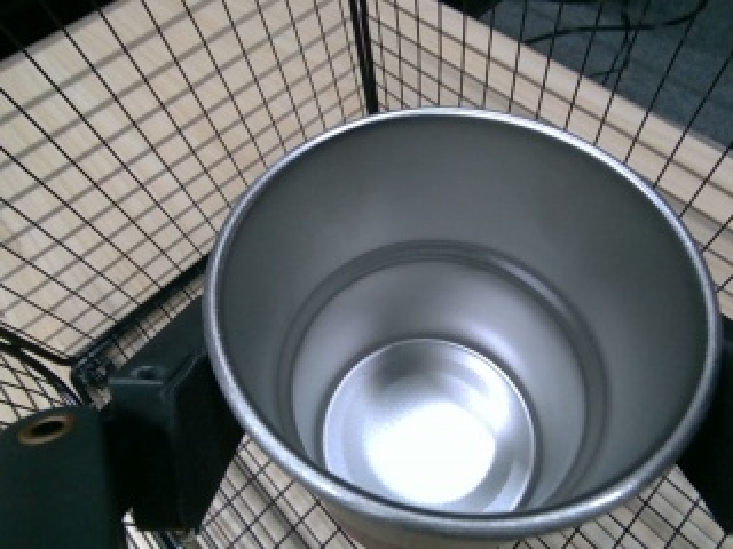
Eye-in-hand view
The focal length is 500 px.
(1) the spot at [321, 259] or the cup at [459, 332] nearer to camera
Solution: the spot at [321, 259]
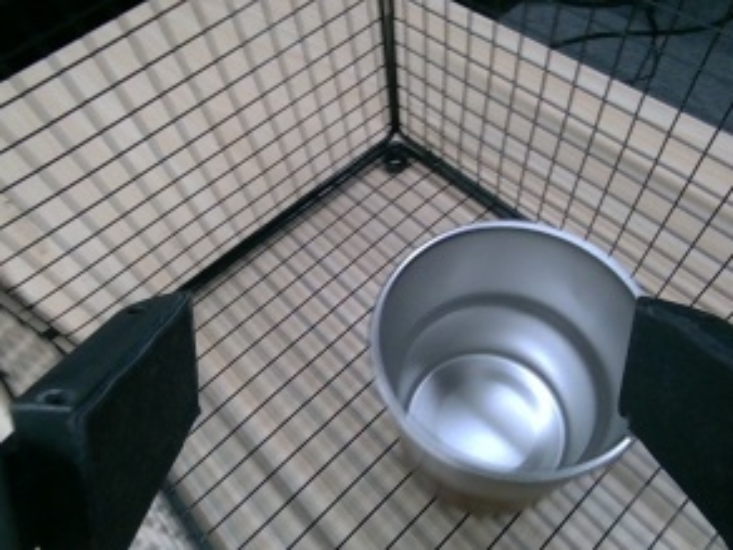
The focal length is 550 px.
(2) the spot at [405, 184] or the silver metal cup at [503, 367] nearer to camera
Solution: the silver metal cup at [503, 367]
